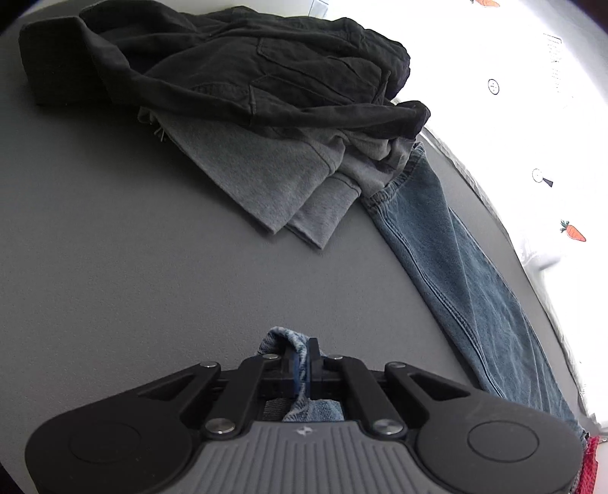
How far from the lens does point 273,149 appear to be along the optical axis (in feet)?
0.744

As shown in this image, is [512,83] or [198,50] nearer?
[198,50]

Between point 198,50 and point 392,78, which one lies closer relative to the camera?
point 198,50

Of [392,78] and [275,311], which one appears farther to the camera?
[392,78]

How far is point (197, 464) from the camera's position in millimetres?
46

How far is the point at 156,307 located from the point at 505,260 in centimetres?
59.2

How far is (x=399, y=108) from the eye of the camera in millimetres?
245

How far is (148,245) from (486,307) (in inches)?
16.89

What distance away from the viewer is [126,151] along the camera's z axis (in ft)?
0.699

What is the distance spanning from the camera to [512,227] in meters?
0.490

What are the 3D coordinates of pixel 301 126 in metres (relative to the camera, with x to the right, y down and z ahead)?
(-0.002, -0.125, 0.213)

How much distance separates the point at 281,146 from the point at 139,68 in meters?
0.170

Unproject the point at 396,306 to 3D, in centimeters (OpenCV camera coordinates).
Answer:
(9.6, 3.1, 28.3)

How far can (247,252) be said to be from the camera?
9.18 inches

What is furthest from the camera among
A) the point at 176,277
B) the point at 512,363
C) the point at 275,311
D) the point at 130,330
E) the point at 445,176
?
the point at 445,176

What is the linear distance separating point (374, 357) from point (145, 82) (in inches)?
12.09

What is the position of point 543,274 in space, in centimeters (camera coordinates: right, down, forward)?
(56.6, -0.5, 49.5)

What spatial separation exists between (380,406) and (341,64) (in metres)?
0.302

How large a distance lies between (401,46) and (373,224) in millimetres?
255

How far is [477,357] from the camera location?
289 mm

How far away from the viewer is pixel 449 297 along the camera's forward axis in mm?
302

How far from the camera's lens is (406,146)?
0.341 meters

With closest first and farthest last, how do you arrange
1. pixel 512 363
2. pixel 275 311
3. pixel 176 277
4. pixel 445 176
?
1. pixel 176 277
2. pixel 275 311
3. pixel 512 363
4. pixel 445 176
